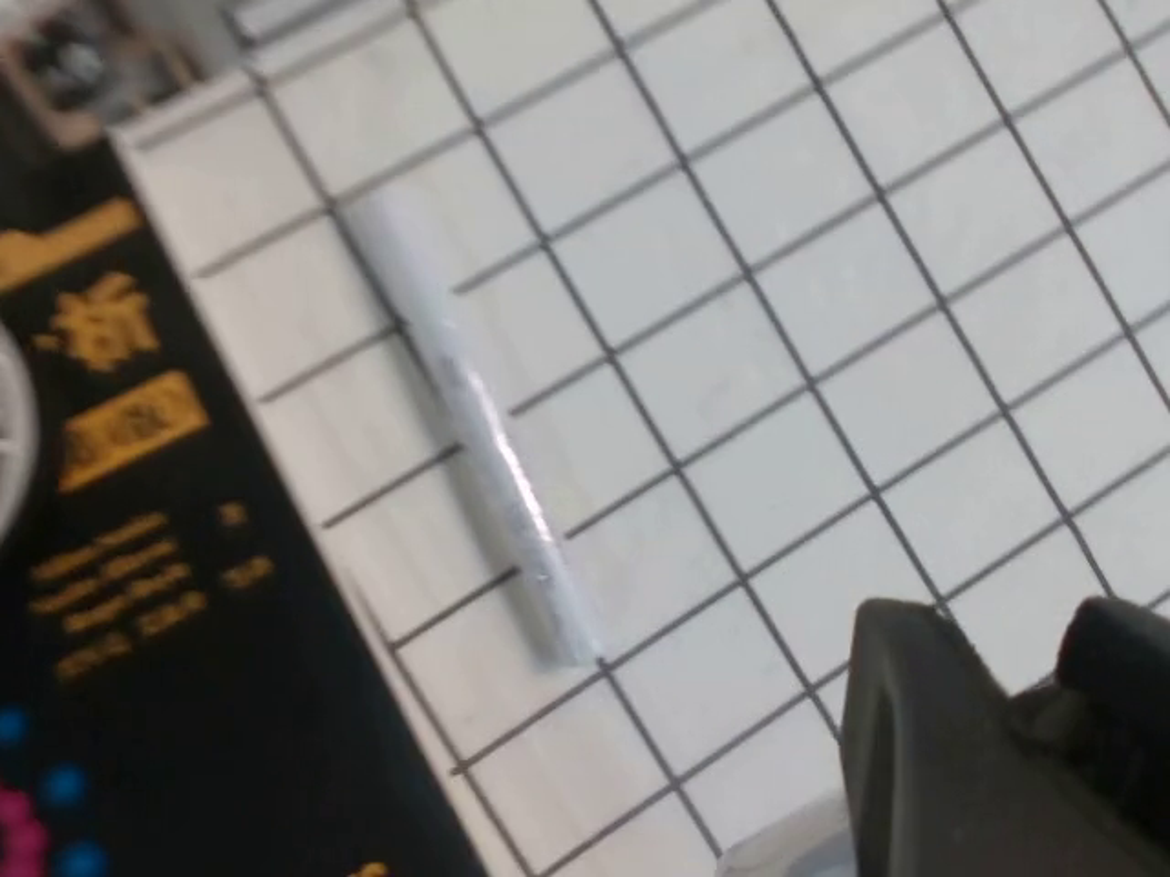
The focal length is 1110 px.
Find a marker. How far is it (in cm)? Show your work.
Pixel: (392, 227)
Endpoints: (377, 192), (583, 664)
Span in pixels = √((583 − 377)² + (664 − 192)²) = 515 px
True span ≈ 14.4 cm
Distance = focal length × true span ÷ span in pixels = 1110 × 14.4 ÷ 515 = 31.0 cm
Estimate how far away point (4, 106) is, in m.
0.299
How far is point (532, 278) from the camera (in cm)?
31.7
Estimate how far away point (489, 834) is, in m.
0.307
